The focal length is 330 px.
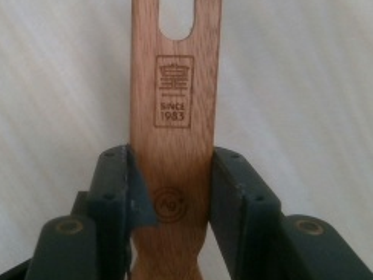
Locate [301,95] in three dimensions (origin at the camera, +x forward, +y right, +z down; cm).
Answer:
(15.1, 4.8, -1.9)

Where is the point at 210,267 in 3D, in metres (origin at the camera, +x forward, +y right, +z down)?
(0.143, 0.010, 0.054)

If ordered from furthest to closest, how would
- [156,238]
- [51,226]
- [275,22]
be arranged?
[275,22] → [156,238] → [51,226]

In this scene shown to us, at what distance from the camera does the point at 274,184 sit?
149 millimetres

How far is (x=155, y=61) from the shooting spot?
0.09 meters

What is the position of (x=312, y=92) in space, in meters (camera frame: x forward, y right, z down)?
(0.152, 0.053, -0.020)

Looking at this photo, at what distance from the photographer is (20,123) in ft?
0.40

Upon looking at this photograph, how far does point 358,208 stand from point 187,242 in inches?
3.91

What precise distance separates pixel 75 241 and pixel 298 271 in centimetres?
4.2

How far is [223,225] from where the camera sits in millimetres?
87

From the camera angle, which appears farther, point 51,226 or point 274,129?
point 274,129

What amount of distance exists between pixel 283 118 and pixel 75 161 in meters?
0.09

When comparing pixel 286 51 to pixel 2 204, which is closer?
pixel 2 204

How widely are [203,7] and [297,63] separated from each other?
0.07m

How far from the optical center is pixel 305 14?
14.9 centimetres

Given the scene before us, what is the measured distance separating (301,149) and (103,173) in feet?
0.32

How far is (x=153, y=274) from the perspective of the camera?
9.4 cm

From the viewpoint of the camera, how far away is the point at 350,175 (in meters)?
0.16

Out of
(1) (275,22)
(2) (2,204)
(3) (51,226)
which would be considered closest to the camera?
(3) (51,226)

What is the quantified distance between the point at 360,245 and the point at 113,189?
13.2 cm

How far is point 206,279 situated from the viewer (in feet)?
0.47

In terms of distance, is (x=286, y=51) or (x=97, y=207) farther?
(x=286, y=51)

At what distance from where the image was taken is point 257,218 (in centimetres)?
7.6
